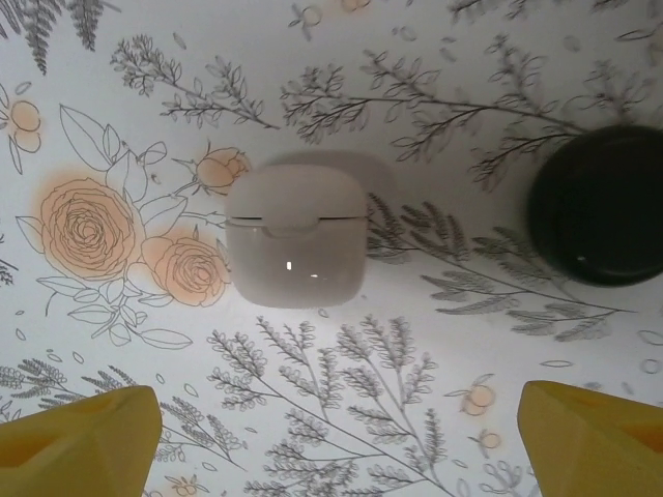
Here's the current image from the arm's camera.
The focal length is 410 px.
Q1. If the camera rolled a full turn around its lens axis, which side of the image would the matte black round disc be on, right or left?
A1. right

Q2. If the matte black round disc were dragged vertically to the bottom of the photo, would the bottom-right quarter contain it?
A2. yes

